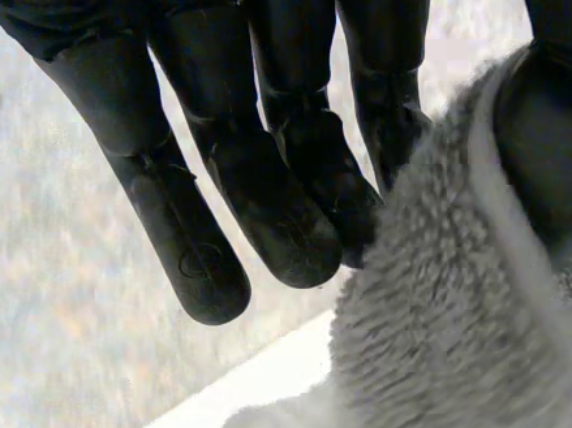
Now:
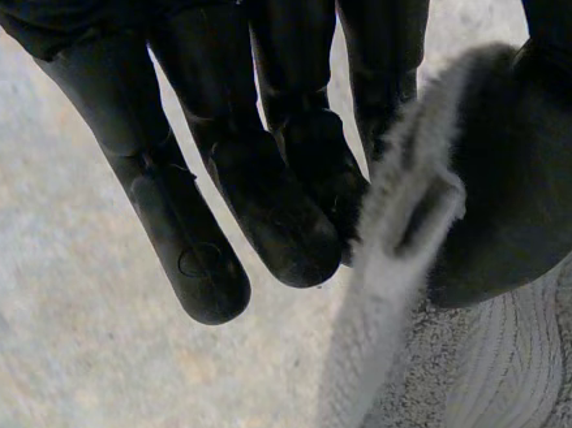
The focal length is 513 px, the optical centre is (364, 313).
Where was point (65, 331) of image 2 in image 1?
out of view
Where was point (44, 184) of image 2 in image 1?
out of view
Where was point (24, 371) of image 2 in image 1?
out of view
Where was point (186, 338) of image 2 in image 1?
[62, 293]
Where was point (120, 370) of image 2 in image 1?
out of view
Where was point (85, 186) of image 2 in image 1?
out of view
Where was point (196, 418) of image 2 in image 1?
[79, 369]
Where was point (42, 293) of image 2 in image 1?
out of view
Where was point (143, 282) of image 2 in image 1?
[9, 237]
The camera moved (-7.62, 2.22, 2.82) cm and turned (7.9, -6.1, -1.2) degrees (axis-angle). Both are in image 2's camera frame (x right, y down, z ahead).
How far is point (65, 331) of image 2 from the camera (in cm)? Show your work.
In image 1: out of view, so can't triangulate
Depth: about 52.0 cm
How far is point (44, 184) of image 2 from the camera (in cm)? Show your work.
In image 1: out of view, so can't triangulate
Depth: about 51.7 cm
